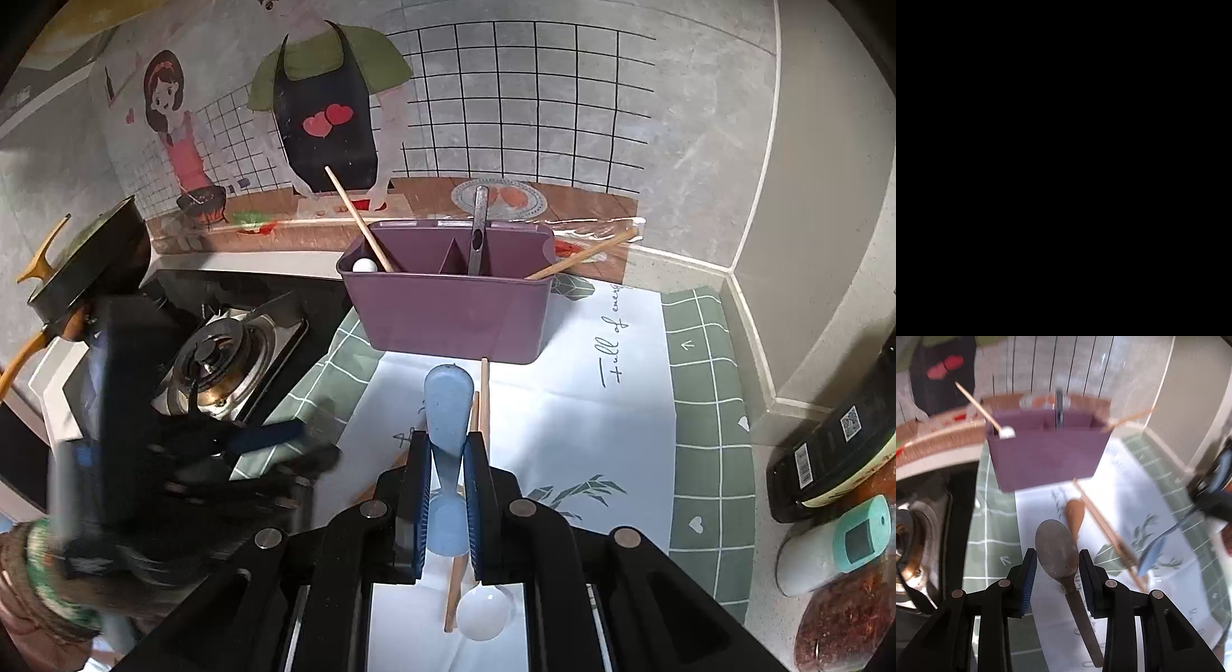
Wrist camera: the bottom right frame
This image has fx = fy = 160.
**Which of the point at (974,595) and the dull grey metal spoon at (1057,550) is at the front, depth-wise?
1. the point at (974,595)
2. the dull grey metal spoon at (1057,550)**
1.

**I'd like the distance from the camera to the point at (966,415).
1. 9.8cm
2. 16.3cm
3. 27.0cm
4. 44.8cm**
3.

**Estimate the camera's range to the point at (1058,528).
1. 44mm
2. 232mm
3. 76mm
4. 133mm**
4.

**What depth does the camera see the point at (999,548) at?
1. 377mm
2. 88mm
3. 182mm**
3.

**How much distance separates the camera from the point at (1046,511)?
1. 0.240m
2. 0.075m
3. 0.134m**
1.

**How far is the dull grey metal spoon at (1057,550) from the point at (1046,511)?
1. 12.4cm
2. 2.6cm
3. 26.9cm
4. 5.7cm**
1.

